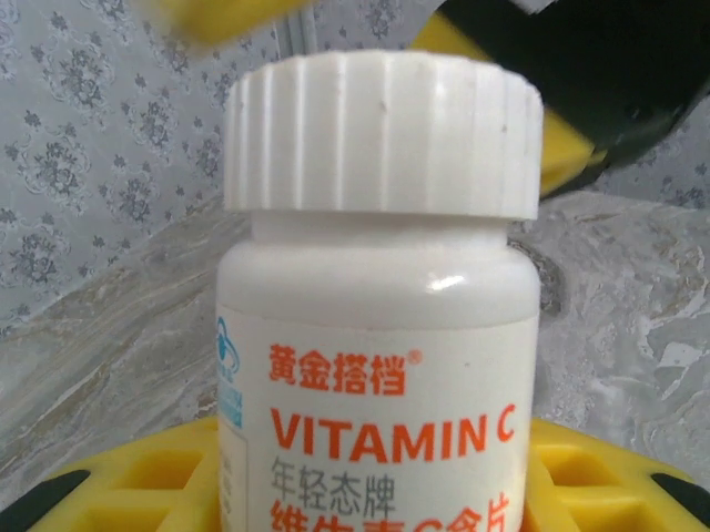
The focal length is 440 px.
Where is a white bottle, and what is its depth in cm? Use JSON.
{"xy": [378, 302], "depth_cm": 4.5}
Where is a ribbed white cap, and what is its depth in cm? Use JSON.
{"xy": [353, 132], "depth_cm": 4.3}
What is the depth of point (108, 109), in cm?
42.9
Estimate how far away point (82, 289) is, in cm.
41.5
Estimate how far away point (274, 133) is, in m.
0.047
